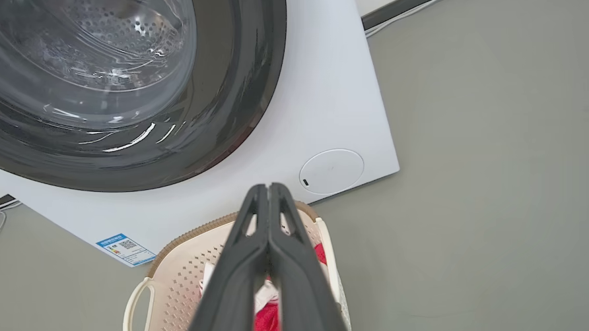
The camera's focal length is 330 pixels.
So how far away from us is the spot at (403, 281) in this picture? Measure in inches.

About 20.3 inches.

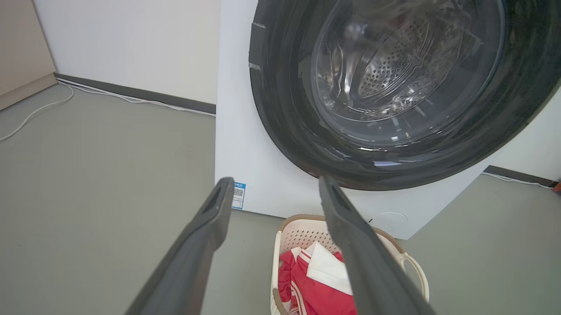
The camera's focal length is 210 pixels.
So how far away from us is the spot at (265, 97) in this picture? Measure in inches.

About 14.9 inches.

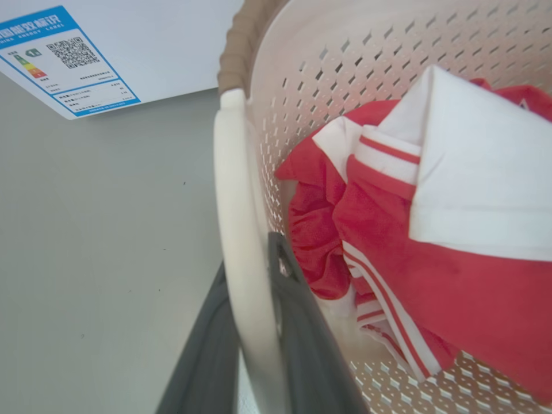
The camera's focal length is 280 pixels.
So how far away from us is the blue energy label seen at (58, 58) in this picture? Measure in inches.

About 7.8 inches.

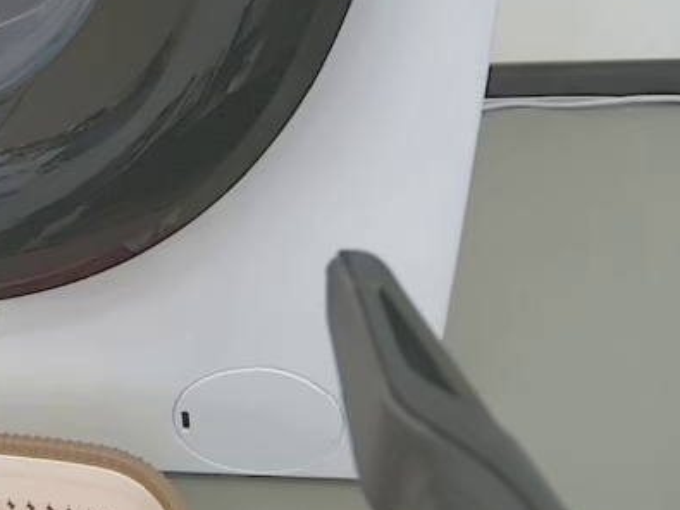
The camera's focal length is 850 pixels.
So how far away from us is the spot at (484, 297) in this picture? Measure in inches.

About 33.4 inches.

